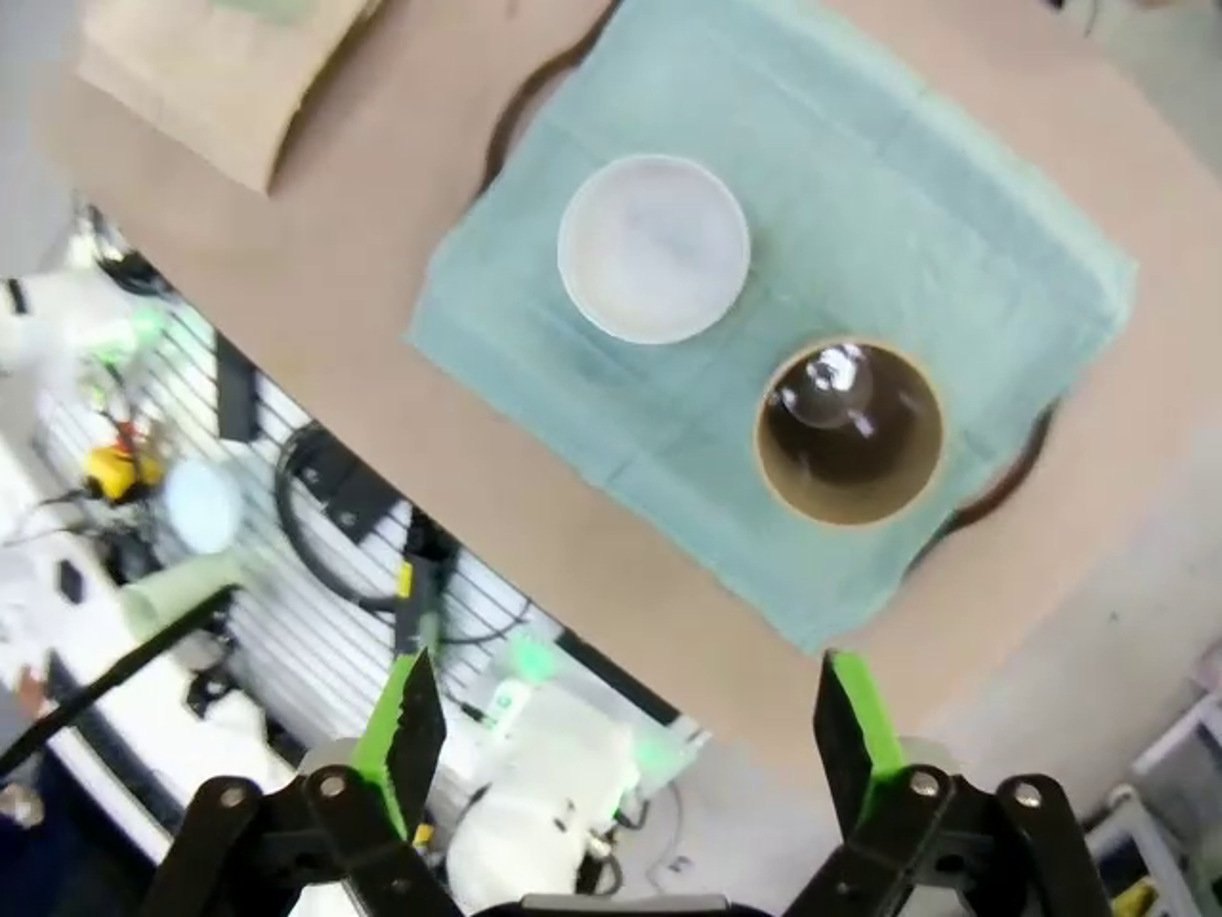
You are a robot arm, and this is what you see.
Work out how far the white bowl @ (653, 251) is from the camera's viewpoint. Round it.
43 cm.

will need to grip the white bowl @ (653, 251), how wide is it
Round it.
That'd be about 11 cm.

